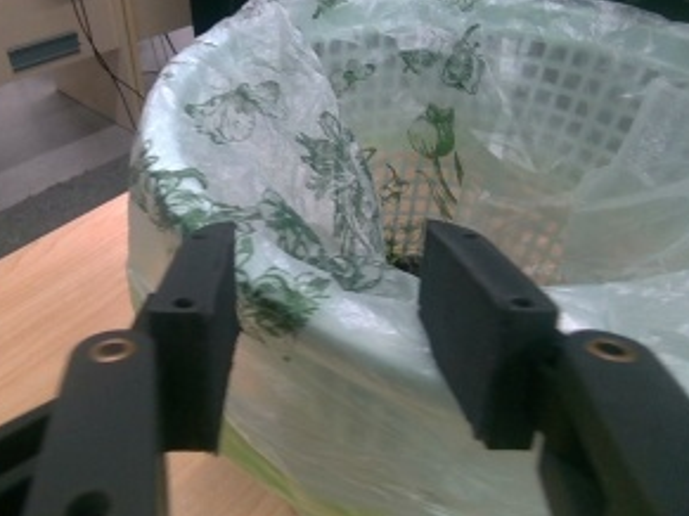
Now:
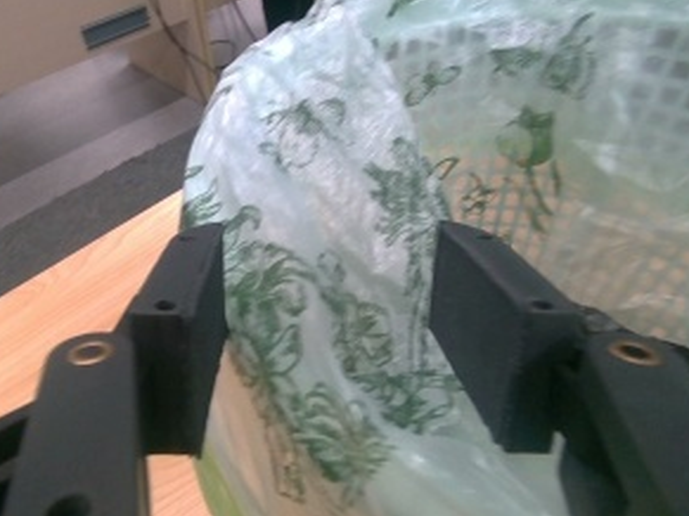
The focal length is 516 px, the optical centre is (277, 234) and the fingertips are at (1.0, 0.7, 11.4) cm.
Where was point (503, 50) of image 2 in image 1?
[409, 52]
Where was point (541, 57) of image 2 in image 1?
[440, 58]
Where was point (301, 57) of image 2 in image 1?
[241, 46]
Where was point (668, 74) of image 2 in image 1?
[541, 78]
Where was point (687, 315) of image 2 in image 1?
[565, 277]
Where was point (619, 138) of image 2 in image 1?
[505, 129]
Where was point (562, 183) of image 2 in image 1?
[463, 173]
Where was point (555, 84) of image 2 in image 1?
[452, 81]
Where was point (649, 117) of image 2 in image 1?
[528, 113]
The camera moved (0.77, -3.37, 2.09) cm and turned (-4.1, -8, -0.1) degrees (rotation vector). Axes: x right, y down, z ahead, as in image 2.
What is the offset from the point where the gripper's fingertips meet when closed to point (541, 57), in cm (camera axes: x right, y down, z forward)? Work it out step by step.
In image 1: (440, 58)
Lens distortion: small
With the camera's turn undone = (440, 58) rotated by (4.1, 8, 0.1) degrees = (530, 4)
Disparity in y = 4 - 57 = -53 px
Pixels from centre = 4 - 234 = -230 px
Depth = (focal length × move down - pixels from centre × move ahead) / disparity = (516 × (-3.37) - (-230) × 2.09) / (-53) = (-1738.92 - (-480.7)) / (-53) = -1258.22 / (-53) = 23.7 cm
Right of the camera = (x - centre x) × depth / focal length = (541 - 277) × 23.7 / 516 = 12.1 cm
Down from the camera = (y - centre y) × depth / focal length = (57 - 234) × 23.7 / 516 = -8.1 cm
From the fingertips = (right, down, depth) - fingertips = (12.1, -8.1, 23.7) - (1.0, 0.7, 11.4) = (11.1, -8.8, 12.3) cm
Between the fingers? no
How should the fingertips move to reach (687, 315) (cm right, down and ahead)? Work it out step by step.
In image 1: (565, 277)
Lens distortion: small
With the camera's turn undone = (565, 277) rotated by (4.1, 8, 0.1) degrees = (667, 243)
Disparity in y = 243 - 315 = -72 px
Pixels from centre = 243 - 234 = 9 px
Depth = (focal length × move down - pixels from centre × move ahead) / disparity = (516 × (-3.37) - 9 × 2.09) / (-72) = (-1738.92 - 18.81) / (-72) = -1757.73 / (-72) = 24.4 cm
Right of the camera ≈ 19.6 cm
Down from the camera ≈ 3.9 cm
From the fingertips = (right, down, depth) - fingertips = (19.6, 3.9, 24.4) - (1.0, 0.7, 11.4) = (18.6, 3.2, 13.0) cm
Between the fingers? no
